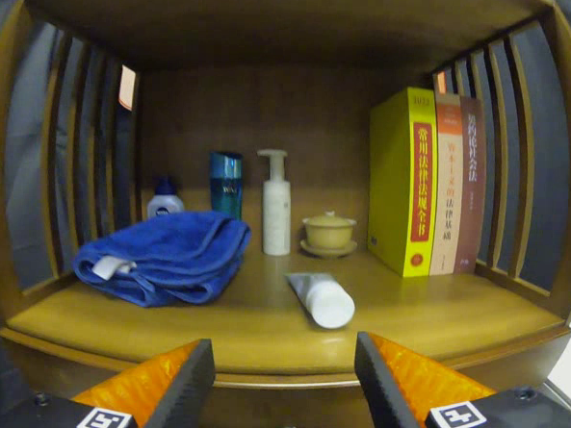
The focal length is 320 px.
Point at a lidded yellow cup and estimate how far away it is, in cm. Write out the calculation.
Pixel: (329, 231)
Endpoints: (300, 236), (353, 234)
Size in pixels = sqrt((353 - 300)^2 + (236 - 234)^2) = 53 px
True size: about 8.3 cm
Depth = focal length * true size / size in pixels = 320 * 8.3 / 53 = 50.1 cm
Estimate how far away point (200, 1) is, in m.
0.259
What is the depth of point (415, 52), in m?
0.393
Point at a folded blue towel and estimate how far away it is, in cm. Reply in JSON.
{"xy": [165, 258], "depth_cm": 30.1}
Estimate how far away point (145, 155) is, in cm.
52.0
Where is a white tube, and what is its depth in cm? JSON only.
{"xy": [321, 298], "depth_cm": 25.9}
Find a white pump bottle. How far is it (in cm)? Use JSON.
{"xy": [275, 204], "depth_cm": 49.8}
